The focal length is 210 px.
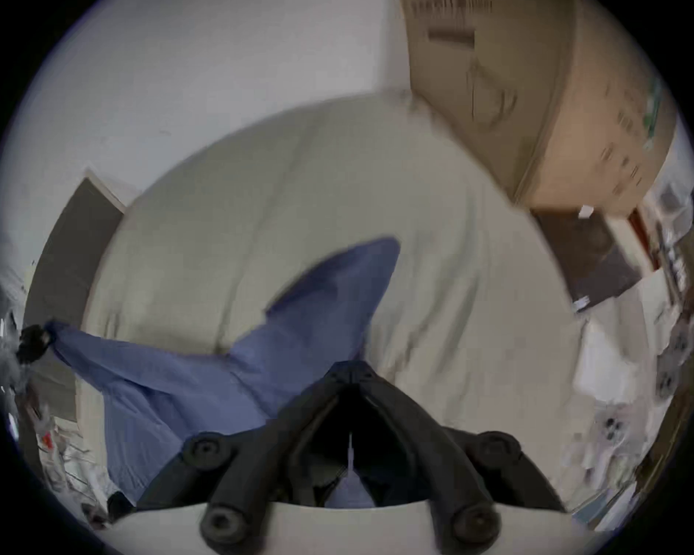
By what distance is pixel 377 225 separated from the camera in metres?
0.251

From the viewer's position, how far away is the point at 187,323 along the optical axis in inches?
9.46

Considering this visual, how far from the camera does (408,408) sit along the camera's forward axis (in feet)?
0.219

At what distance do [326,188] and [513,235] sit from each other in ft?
0.903

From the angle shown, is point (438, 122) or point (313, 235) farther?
point (438, 122)

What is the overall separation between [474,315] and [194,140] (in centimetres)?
100.0

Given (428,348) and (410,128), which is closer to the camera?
(428,348)

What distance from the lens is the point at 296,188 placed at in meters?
0.312

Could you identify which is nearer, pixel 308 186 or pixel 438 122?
pixel 308 186

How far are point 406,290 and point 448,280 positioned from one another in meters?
0.047

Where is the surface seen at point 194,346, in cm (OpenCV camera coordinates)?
(-20.6, 9.3, 22.2)

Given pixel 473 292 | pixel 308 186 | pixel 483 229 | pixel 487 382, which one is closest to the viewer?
pixel 487 382

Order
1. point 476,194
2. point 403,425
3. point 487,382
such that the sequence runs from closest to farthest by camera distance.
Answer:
point 403,425 < point 487,382 < point 476,194

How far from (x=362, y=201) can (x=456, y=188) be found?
0.141m

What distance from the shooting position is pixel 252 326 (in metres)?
0.222

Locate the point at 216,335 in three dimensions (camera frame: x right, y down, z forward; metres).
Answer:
(-0.164, 0.073, 0.224)

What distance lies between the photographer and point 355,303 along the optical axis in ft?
0.690

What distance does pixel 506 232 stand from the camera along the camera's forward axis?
0.711 feet

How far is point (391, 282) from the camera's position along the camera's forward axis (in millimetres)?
216

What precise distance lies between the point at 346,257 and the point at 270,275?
0.097m

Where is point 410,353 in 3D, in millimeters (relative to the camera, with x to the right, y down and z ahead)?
(60, 71, 183)

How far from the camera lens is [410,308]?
20.1 centimetres

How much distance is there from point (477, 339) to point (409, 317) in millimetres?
75
